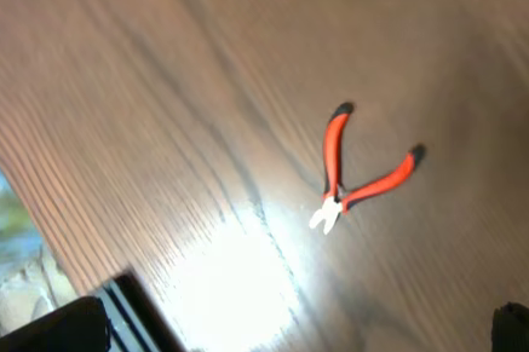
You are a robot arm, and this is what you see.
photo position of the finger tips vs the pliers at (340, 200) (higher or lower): Lower.
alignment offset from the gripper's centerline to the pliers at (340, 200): Right: 0.034 metres, down: 0.090 metres.
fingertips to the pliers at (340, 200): 0.248 metres.
